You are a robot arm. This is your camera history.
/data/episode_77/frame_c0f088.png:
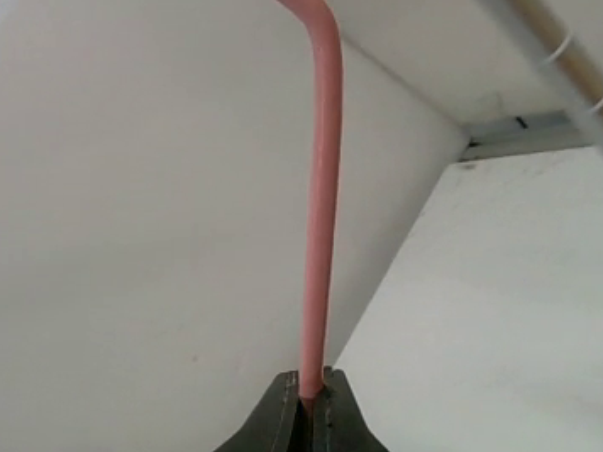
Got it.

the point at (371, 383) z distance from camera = 78.0cm
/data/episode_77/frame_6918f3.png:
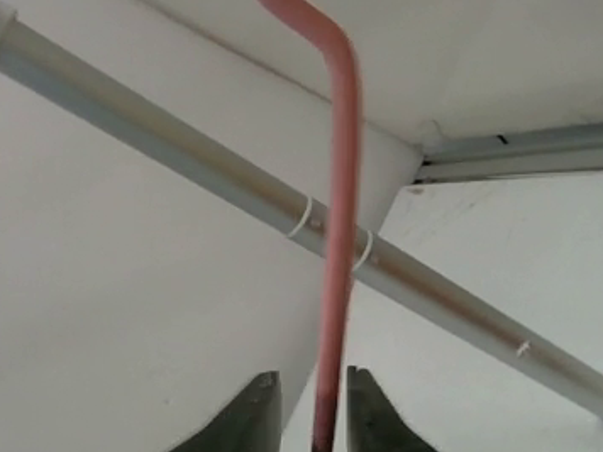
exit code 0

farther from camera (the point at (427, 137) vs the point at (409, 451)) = the point at (427, 137)
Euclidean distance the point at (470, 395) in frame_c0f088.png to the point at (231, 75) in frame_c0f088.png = 48.2cm
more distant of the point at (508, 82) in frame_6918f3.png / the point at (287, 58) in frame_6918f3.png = the point at (287, 58) in frame_6918f3.png
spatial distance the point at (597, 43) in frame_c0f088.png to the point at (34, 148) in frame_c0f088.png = 61.0cm
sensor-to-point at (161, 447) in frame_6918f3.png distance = 91.1cm
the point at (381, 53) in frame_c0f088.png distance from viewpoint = 90.4cm
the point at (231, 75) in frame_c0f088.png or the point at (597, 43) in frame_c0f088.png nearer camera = the point at (597, 43) in frame_c0f088.png
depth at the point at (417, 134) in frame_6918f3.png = 90.2cm
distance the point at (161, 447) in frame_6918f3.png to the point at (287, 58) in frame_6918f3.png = 54.3cm
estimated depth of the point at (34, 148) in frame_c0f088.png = 78.4cm
